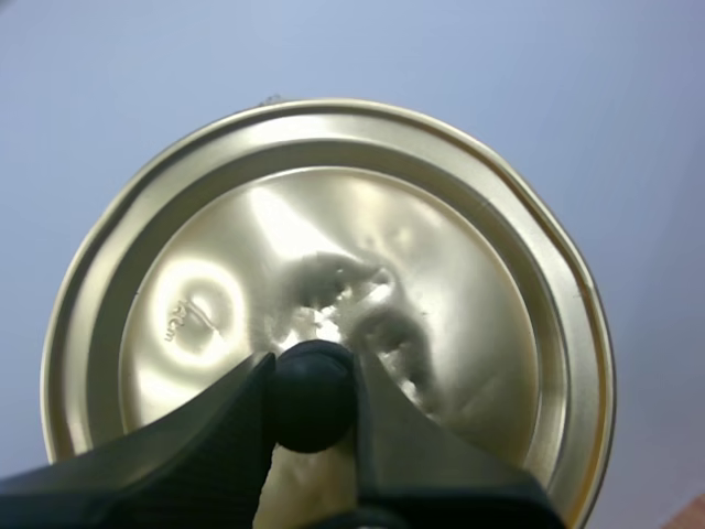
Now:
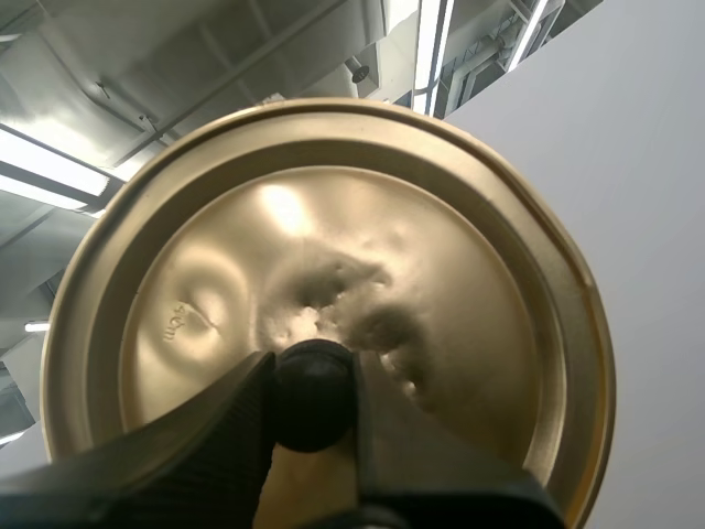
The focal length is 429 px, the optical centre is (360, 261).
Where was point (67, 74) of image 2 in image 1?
out of view
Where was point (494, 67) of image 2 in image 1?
out of view
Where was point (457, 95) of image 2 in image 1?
out of view
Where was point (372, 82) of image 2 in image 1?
out of view
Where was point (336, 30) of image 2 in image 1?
out of view
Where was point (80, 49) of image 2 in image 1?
out of view
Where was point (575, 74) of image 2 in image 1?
out of view
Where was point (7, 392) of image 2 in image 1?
out of view
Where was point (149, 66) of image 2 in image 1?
out of view
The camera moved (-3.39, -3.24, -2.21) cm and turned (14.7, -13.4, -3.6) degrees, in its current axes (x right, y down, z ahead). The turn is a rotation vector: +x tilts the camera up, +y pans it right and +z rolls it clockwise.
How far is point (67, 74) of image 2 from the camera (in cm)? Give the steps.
In image 1: out of view, so can't triangulate
Depth: about 145.2 cm
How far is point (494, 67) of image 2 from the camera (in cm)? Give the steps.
In image 1: out of view, so can't triangulate
Depth: about 321.8 cm
